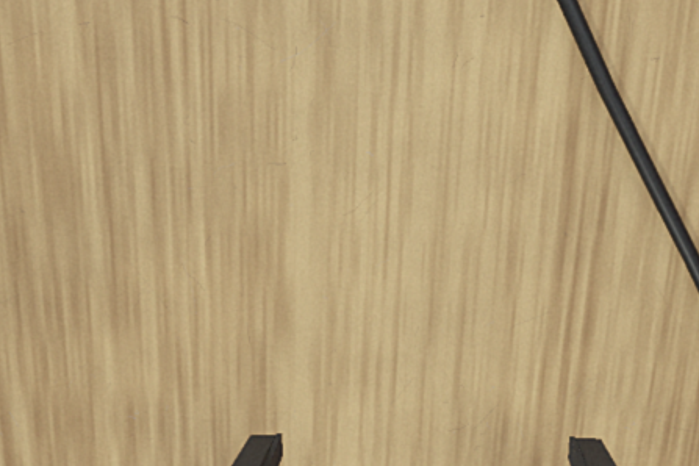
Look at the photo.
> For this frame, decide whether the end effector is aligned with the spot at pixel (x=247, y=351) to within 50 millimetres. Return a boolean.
false
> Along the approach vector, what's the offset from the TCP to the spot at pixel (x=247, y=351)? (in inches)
4.5 inches
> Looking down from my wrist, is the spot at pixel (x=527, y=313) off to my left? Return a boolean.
false
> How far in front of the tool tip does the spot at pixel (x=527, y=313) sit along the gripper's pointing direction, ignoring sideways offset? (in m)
0.120 metres
